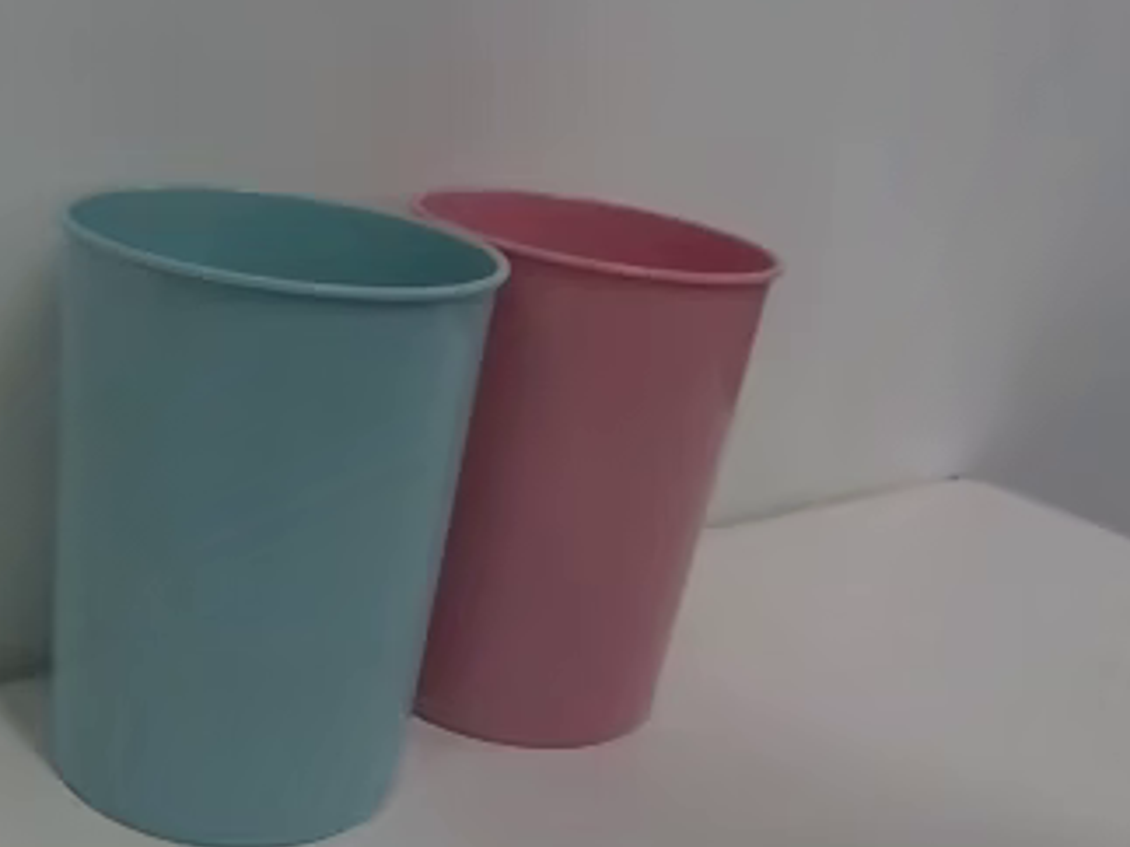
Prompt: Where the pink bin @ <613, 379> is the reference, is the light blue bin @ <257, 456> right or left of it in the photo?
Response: left

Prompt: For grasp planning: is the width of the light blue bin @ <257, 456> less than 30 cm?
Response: yes

